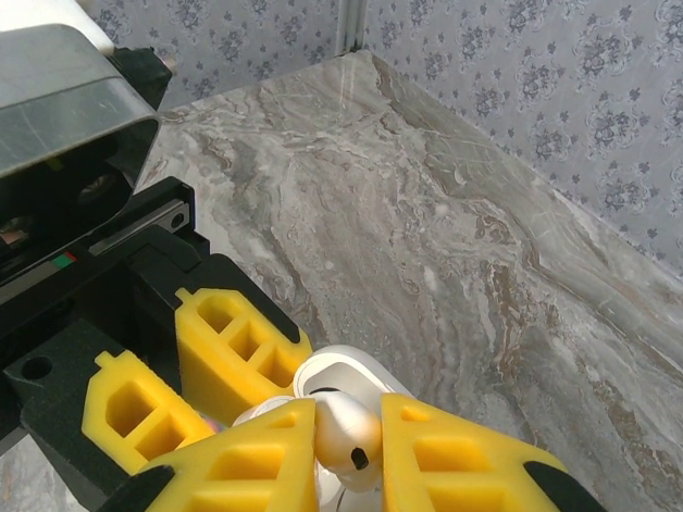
Given 3.5 centimetres, is the surface at x=230, y=470 nearer the camera than that? Yes or no?
=> no
Quick one: depth of the surface at x=64, y=411? Round it.
=> 9 centimetres
Depth reading at the surface at x=129, y=249? Round it.
=> 12 centimetres
What depth does the camera see the surface at x=100, y=23 at? Round it.
=> 55 centimetres
Is the surface at x=225, y=251 nearer the camera than the surface at x=111, y=441, or is it the reverse?
=> the surface at x=111, y=441
How far apart, point to point, are the surface at x=324, y=211 and the surface at x=230, y=470? Round it.
=> 46 centimetres
